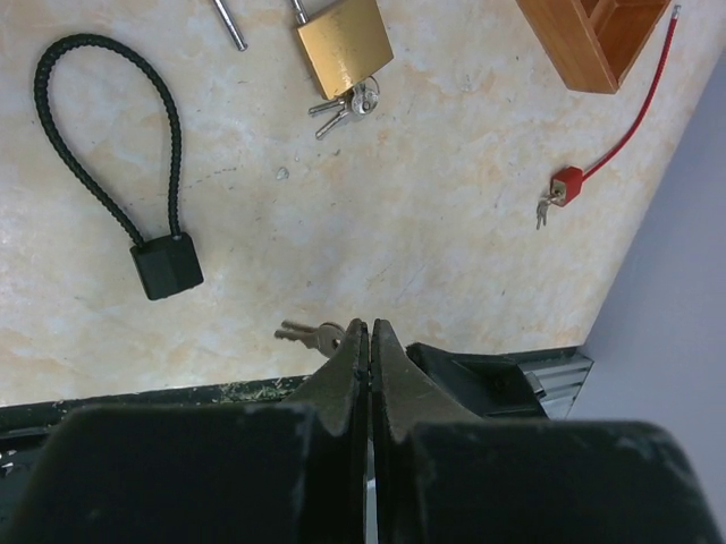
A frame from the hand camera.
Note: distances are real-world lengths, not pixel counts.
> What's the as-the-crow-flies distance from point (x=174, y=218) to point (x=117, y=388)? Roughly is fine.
5 inches
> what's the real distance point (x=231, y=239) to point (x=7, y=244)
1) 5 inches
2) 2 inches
1) 5 inches
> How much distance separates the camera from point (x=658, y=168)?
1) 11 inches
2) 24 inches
2) 24 inches
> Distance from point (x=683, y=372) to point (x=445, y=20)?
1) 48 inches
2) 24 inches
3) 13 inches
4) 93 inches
2) 24 inches
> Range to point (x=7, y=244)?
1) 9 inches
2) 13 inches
1) 9 inches
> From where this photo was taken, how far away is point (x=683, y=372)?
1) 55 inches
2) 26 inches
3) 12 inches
2) 26 inches
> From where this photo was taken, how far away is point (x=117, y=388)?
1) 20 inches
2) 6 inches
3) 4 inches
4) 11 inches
4) 11 inches
